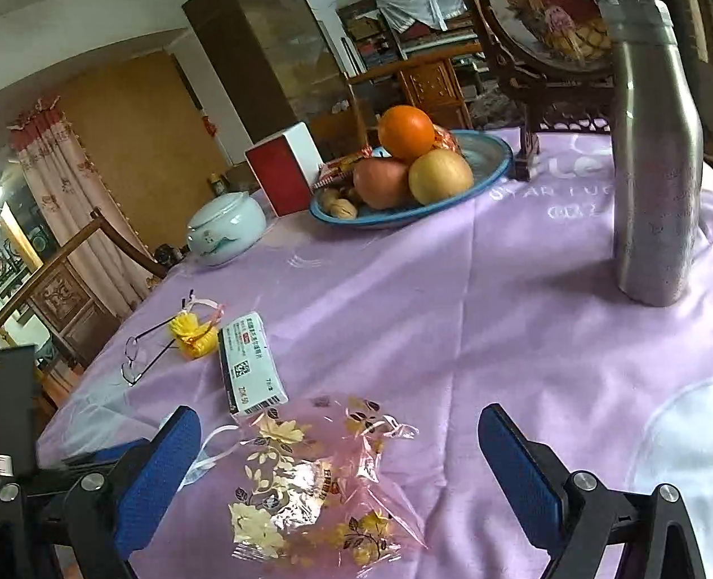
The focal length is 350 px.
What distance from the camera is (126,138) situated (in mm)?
1651

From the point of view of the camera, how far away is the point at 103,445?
28.0 centimetres

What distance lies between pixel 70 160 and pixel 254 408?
77.56 inches

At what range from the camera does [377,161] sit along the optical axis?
428 millimetres

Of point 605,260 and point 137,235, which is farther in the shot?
point 137,235

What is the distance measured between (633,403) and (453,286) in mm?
178

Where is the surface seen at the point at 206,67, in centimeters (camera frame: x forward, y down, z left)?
(198.1, -164.0, 106.1)

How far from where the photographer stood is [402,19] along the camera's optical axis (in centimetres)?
374.8

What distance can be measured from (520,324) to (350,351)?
0.133 metres

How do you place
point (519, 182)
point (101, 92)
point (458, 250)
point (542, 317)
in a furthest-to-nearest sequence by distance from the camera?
1. point (101, 92)
2. point (519, 182)
3. point (458, 250)
4. point (542, 317)

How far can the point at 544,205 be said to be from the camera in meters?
0.342

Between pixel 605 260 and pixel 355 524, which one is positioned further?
pixel 605 260

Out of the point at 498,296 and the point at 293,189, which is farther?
the point at 293,189

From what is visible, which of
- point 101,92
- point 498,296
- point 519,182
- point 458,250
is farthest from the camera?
point 101,92

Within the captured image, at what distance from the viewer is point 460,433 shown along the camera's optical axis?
0.607 feet

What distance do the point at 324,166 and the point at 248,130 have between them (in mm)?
2092

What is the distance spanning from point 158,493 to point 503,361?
0.683 feet

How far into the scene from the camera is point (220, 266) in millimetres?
529

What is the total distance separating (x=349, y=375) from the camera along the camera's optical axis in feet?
0.831

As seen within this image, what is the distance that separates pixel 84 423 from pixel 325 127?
4.989ft

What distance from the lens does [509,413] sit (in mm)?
183

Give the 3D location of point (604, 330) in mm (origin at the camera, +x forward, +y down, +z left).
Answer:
(195, 25, -172)

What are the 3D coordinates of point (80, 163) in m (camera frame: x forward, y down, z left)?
(1.349, -0.723, 1.480)
